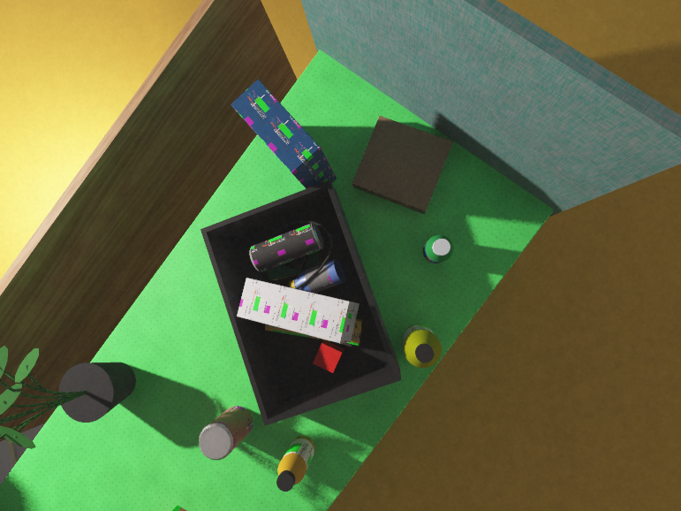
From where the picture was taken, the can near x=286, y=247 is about 80.8 cm away.
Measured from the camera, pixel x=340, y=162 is 92.7 cm away.
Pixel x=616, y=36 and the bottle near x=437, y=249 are 128.1 cm apart.
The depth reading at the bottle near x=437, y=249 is 78.1 cm.
